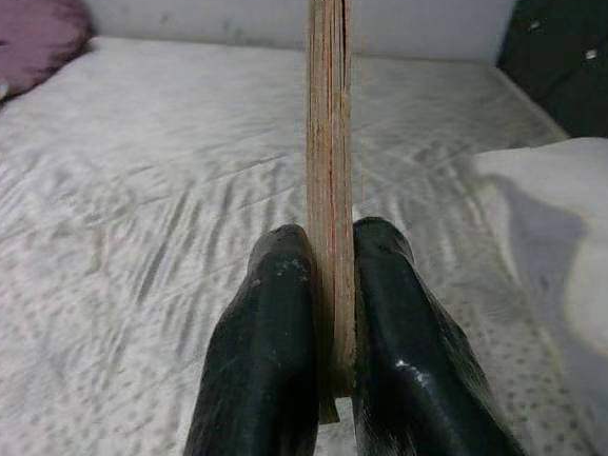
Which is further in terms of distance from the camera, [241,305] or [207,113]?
[207,113]

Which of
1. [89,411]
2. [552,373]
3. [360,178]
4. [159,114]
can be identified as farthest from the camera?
[159,114]

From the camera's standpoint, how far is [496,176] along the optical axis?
654mm

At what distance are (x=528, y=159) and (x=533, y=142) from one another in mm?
346

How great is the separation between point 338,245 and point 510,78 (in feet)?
4.44

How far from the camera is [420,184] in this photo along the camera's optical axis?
0.77 metres

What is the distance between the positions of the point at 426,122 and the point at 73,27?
97.8 cm

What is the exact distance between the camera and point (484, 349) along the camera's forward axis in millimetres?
508

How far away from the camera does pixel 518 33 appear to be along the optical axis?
1.19m

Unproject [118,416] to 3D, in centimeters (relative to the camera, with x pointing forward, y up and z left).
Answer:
(40.8, -17.8, 17.5)

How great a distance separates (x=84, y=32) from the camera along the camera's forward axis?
119.1 centimetres

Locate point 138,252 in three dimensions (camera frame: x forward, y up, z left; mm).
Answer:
(583, -33, 224)

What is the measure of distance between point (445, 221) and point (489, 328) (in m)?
0.21

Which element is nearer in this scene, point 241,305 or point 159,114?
point 241,305

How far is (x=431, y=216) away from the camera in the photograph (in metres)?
0.70

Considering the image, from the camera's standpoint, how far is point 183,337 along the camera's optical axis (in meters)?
0.48

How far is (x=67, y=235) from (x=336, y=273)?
626mm

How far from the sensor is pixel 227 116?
928 millimetres

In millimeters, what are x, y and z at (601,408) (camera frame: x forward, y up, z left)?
(402, -165, -271)

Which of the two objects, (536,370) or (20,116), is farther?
(20,116)

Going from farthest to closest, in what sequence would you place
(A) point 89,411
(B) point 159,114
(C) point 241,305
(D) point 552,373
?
1. (B) point 159,114
2. (D) point 552,373
3. (A) point 89,411
4. (C) point 241,305

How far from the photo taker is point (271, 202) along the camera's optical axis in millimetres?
692

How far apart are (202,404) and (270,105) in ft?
3.19
